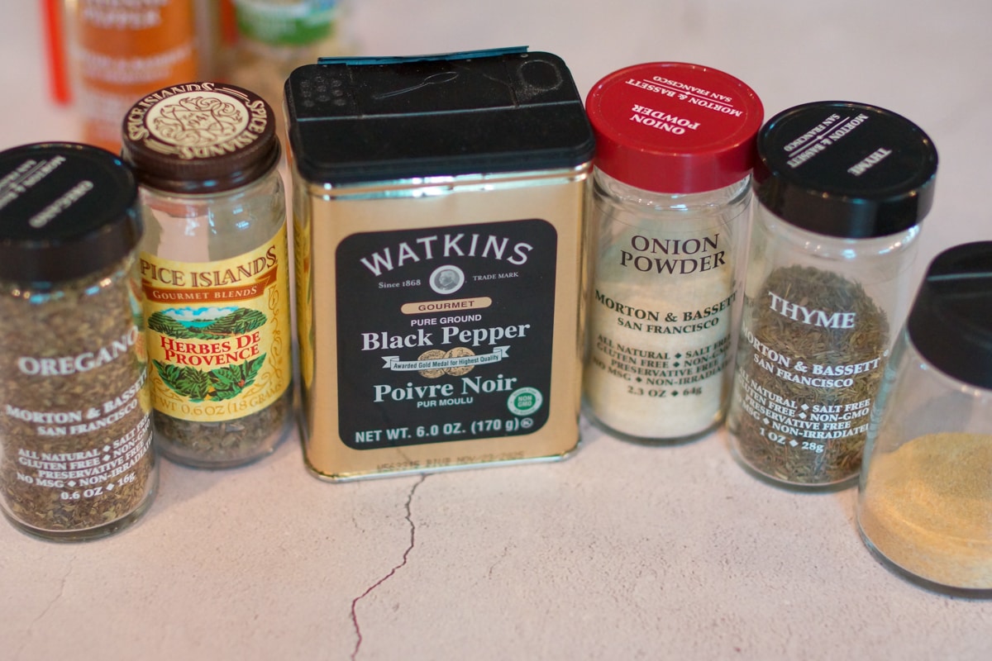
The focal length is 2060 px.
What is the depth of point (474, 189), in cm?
56.3
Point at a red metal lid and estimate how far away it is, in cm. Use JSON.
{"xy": [674, 126], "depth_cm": 58.5}
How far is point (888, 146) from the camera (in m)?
0.575
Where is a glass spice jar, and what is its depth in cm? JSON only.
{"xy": [823, 286], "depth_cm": 58.3}
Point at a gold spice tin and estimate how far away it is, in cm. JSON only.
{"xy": [437, 261], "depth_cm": 57.6}
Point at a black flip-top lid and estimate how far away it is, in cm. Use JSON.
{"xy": [435, 118], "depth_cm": 57.2}
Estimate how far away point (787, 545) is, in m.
0.605
